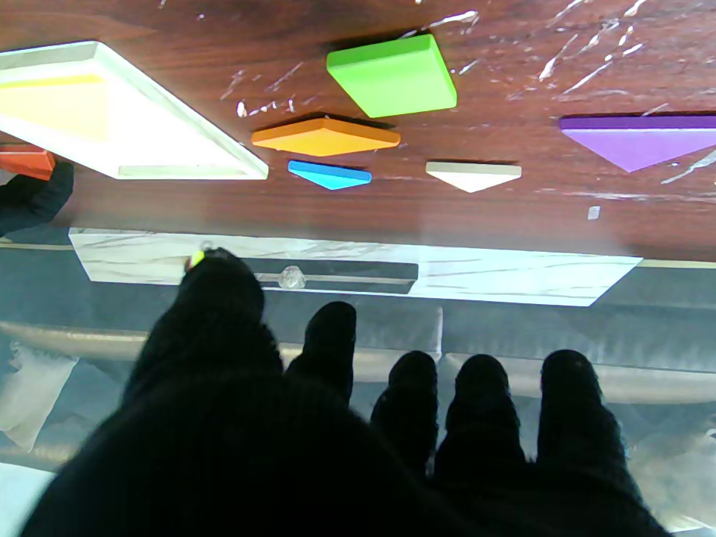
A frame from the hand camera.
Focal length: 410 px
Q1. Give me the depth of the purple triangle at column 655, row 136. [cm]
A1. About 21.8 cm

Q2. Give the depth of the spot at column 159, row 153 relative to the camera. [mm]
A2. About 306 mm

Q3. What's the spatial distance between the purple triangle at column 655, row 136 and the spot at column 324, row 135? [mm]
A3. About 187 mm

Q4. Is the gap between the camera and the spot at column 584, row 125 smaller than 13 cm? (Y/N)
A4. N

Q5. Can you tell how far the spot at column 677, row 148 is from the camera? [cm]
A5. About 22.7 cm

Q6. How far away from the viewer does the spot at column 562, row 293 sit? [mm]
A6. About 581 mm

